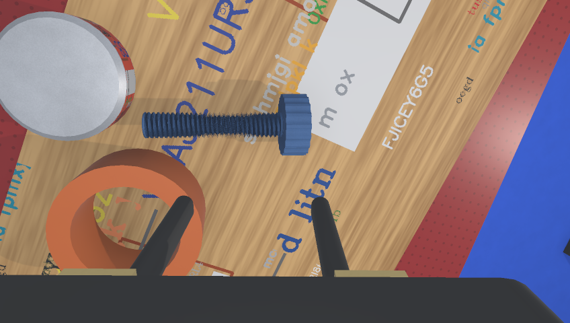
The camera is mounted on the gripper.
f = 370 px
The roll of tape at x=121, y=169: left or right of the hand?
left
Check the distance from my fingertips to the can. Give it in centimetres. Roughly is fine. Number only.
18
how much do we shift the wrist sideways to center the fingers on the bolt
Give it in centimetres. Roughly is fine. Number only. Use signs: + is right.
+1
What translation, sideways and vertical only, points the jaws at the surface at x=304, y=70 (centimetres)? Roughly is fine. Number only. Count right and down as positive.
+3, -4
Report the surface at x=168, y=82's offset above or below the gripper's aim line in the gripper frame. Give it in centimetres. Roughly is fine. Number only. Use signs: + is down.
-3
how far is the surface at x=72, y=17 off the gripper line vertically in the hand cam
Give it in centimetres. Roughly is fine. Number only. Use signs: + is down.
-8
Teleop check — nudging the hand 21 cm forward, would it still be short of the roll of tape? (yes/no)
no
